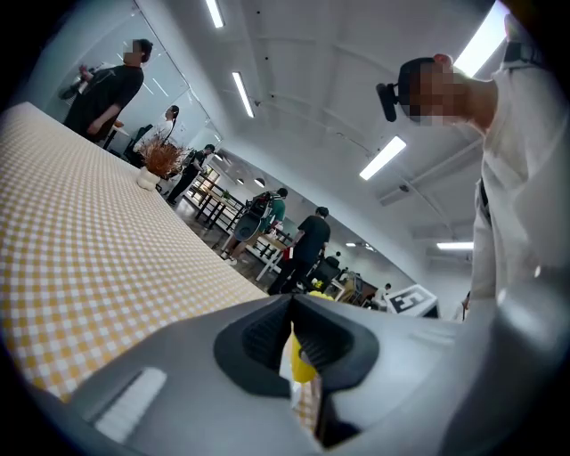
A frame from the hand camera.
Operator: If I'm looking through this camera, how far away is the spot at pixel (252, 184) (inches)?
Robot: 210.7 inches.
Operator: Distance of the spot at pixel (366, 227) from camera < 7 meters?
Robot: Yes.
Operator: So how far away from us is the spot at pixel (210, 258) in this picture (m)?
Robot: 0.430 meters.
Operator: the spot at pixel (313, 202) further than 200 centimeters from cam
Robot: Yes.
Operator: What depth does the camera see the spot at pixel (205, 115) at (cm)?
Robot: 256.3 centimeters.
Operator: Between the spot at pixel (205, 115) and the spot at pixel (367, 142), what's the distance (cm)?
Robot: 403.8 centimeters.
